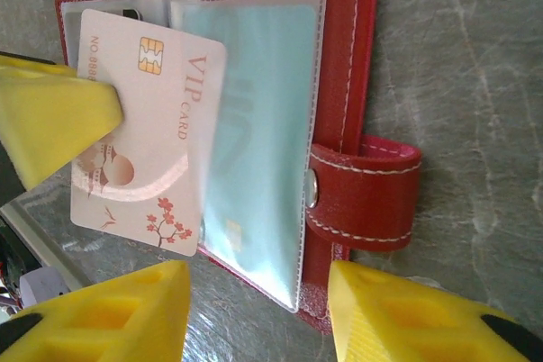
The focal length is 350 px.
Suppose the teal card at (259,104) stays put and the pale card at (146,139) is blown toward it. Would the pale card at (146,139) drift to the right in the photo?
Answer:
yes
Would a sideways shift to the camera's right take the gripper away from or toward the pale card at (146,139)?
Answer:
away from
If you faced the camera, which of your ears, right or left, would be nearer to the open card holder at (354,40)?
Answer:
left
